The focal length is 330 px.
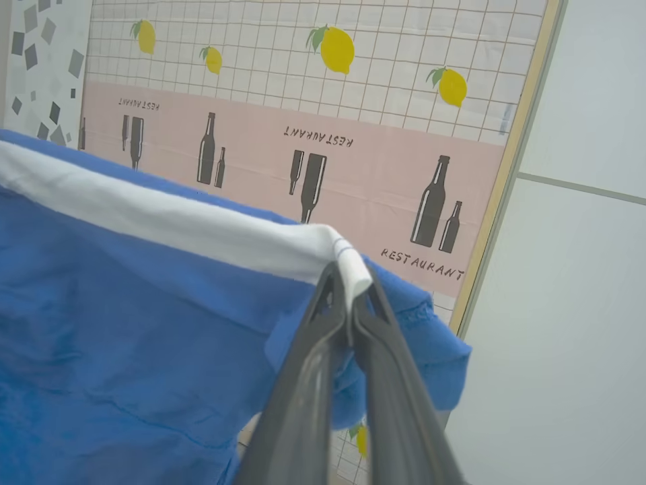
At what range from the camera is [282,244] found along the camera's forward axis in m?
0.13

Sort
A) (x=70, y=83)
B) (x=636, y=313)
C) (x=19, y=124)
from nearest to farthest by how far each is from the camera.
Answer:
(x=636, y=313)
(x=70, y=83)
(x=19, y=124)

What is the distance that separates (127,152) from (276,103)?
0.54 m

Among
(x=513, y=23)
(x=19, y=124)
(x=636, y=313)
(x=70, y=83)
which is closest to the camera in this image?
(x=513, y=23)

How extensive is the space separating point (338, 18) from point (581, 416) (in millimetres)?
1069

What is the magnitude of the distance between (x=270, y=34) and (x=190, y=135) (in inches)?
13.39

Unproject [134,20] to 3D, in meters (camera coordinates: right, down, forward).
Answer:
(-0.544, -0.642, 0.961)

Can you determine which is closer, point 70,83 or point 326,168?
point 326,168

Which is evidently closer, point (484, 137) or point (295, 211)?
point (484, 137)

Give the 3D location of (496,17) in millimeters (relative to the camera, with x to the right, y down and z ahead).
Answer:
(321, -415, 589)

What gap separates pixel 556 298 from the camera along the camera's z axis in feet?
2.46

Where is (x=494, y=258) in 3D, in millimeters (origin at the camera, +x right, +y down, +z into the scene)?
(419, 39, 797)

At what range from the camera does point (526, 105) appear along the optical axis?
58.1 cm

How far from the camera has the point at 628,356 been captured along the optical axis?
2.288ft

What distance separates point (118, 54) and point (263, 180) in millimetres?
643

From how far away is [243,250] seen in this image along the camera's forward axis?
140 millimetres

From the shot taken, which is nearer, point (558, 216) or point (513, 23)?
point (513, 23)

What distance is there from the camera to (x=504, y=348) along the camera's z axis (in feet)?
2.64

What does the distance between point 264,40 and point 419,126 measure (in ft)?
1.43

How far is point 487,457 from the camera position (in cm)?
84.4

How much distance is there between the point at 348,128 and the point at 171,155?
1.758 ft

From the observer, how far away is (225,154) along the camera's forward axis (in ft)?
2.89

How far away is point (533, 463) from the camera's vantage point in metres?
0.80
